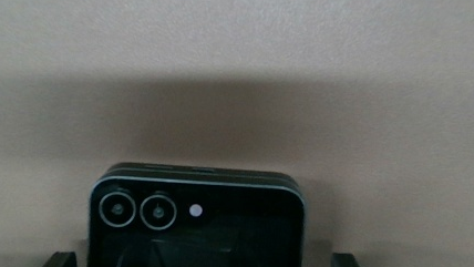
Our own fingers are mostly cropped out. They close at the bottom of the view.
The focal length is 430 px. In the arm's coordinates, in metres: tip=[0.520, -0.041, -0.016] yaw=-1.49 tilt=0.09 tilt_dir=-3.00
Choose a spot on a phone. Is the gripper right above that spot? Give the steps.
Phone: pixel (195, 246)
Going straight down, the gripper lands at: (204, 263)
Error right in the picture ≈ -0.001 m
Error up in the picture ≈ 0.023 m
Picture right, in the arm's axes = (cos(yaw), sin(yaw)) = (cos(-1.49), sin(-1.49)) = (0.081, -0.997)
Picture up, in the arm's axes = (-sin(yaw), cos(yaw)) = (0.997, 0.081)
Move = error right * picture right + error up * picture up = -0.001 * (0.081, -0.997) + 0.023 * (0.997, 0.081) = (0.023, 0.003) m
Target = tip + move = (0.520, -0.041) + (0.023, 0.003) = (0.543, -0.038) m
Distance to move = sqrt(0.023^2 + 0.003^2) = 0.023 m
Lined up (within 0.02 m)? 0.023 >= 0.02, so no
